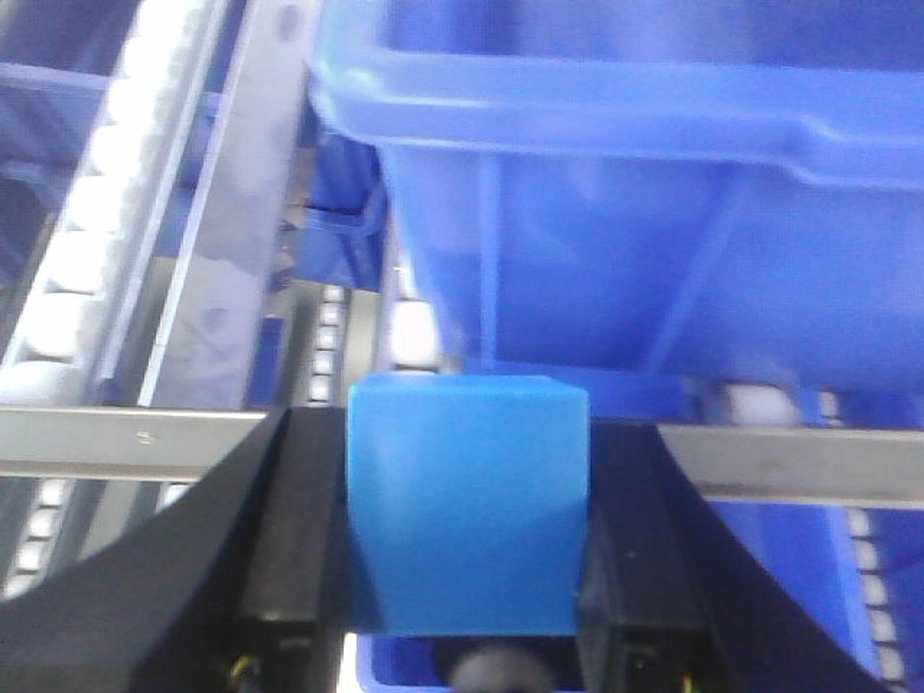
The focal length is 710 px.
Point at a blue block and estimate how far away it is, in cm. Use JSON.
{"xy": [471, 504], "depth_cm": 9.9}
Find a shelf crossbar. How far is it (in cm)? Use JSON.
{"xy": [117, 441], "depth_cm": 30.3}
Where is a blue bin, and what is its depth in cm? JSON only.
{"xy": [620, 188], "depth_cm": 20.4}
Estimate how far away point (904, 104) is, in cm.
16.1
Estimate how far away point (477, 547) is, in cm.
9.9
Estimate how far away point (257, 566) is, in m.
0.09
